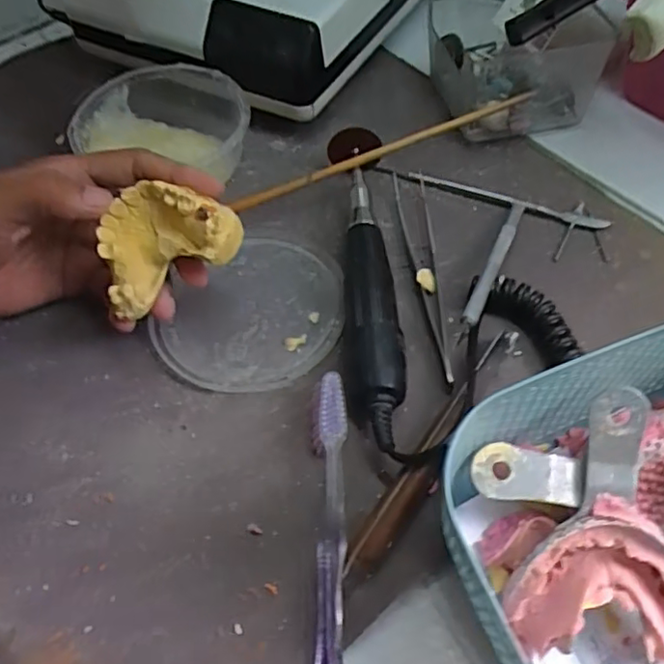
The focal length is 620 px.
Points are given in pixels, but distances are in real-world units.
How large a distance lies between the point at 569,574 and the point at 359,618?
0.288ft

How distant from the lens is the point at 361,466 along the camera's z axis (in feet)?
0.952

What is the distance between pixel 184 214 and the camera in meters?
0.309

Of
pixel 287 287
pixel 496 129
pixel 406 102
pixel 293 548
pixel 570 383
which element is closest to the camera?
pixel 570 383

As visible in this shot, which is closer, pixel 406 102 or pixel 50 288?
pixel 50 288

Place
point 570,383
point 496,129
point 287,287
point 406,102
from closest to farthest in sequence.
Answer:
point 570,383 < point 287,287 < point 496,129 < point 406,102

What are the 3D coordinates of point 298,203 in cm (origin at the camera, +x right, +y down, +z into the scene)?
(-1.9, -7.7, 38.3)

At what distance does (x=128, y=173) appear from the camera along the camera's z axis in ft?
1.072

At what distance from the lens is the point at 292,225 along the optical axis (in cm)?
37.5

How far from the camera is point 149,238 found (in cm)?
32.2

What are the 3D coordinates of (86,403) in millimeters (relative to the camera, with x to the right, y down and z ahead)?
(-122, 37, 323)

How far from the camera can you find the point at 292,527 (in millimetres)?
274

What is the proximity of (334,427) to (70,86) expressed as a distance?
13.81 inches

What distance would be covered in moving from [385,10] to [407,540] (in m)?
0.340

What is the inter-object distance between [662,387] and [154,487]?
0.236 metres

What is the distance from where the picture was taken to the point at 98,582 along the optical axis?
0.271 m

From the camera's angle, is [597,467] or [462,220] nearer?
[597,467]

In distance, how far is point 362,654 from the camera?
243 millimetres

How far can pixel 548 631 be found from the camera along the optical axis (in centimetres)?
21.6

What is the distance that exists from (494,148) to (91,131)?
24.9 cm

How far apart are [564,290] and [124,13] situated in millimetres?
324

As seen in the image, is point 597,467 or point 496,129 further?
point 496,129

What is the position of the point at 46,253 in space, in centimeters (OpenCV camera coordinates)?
(-14.9, -4.1, 34.7)
